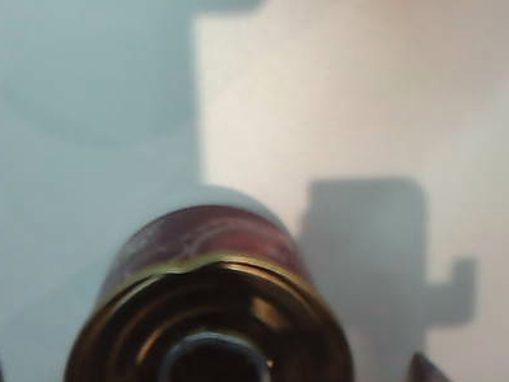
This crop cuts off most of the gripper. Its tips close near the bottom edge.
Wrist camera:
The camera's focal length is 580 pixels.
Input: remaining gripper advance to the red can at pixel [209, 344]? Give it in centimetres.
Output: 1.1 cm
